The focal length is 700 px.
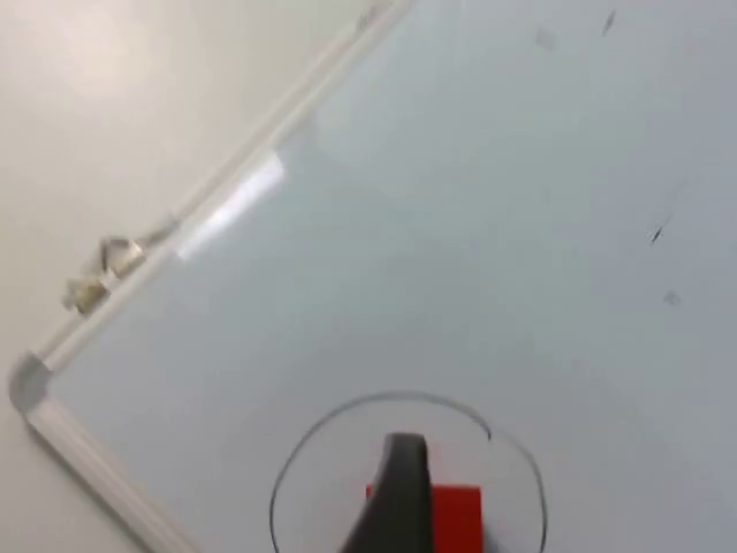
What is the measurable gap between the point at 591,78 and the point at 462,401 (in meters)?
0.211

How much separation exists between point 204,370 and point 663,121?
29.7 centimetres

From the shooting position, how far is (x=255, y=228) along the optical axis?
0.398 m

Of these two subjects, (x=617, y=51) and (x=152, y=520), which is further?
(x=617, y=51)

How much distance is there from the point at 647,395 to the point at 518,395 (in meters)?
0.066

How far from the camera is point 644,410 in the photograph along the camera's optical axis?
1.185 ft

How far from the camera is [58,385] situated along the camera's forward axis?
14.60 inches

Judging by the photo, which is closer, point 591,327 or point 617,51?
point 591,327

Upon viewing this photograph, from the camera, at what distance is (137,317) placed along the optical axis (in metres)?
0.383

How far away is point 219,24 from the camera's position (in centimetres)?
44.3

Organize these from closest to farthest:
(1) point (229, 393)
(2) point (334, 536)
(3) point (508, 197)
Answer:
(2) point (334, 536)
(1) point (229, 393)
(3) point (508, 197)

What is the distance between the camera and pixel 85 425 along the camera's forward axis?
363 mm

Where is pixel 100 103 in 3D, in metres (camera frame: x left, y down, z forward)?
(0.161, -0.117, 0.428)

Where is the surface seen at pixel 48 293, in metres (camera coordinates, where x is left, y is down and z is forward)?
(0.176, -0.002, 0.391)

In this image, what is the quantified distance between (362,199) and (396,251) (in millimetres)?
38

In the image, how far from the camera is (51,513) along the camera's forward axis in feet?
1.165

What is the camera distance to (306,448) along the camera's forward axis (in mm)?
358

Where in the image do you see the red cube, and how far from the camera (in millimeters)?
[455, 520], 292 millimeters

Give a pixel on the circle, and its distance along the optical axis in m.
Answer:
(294, 462), 0.356 m
